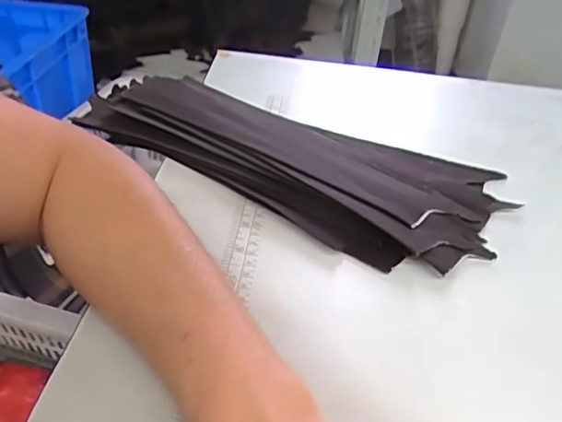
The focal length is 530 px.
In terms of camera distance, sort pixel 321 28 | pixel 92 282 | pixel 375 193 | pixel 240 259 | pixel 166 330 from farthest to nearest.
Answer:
pixel 321 28 > pixel 375 193 > pixel 240 259 > pixel 92 282 > pixel 166 330

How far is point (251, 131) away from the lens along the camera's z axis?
42.5cm

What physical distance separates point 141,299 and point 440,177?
0.883 feet

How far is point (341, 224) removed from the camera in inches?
14.01

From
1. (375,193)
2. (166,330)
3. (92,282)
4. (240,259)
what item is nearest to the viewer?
(166,330)

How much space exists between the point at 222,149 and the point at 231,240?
84 mm

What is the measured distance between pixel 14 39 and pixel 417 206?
762 mm

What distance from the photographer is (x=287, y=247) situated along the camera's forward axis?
355mm

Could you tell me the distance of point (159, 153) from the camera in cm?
41.8

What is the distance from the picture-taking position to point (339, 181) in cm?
38.0

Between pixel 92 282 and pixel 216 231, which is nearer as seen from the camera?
pixel 92 282

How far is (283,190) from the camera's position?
37.7 cm

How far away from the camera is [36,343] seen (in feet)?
1.619

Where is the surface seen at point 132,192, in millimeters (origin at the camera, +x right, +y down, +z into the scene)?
(-81, -10, 291)

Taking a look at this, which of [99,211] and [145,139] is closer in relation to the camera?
[99,211]

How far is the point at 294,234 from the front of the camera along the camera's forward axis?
1.185 feet

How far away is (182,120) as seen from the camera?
0.432 metres

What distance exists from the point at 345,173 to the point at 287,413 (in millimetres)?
217

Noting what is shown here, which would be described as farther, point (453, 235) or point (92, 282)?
point (453, 235)

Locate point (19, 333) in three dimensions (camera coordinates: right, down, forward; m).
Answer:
(-0.241, 0.113, 0.493)

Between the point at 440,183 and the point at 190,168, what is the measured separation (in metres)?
0.195

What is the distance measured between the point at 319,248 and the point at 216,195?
3.60 inches

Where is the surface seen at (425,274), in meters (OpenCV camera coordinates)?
(0.092, 0.040, 0.339)
